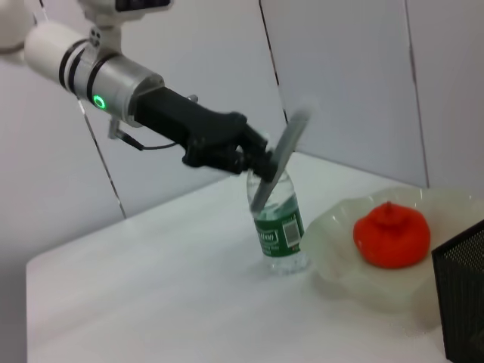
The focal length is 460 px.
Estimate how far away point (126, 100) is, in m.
0.432
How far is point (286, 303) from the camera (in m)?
0.534
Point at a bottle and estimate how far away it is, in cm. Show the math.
Location: (280, 227)
Edges: (256, 229), (300, 219)
Apparent size = sqrt((300 - 256)^2 + (229 - 219)^2) = 45 px
Actual size ≈ 5.7 cm
Distance from the camera = focal length * actual size / apparent size = 460 * 5.7 / 45 = 58.3 cm
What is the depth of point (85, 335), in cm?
58.0
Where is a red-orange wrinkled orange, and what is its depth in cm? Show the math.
Location: (392, 237)
Edges: (360, 253), (425, 221)
Apparent size = sqrt((425 - 360)^2 + (253 - 221)^2) = 72 px
Actual size ≈ 8.2 cm
Distance from the camera = focal length * actual size / apparent size = 460 * 8.2 / 72 = 52.4 cm
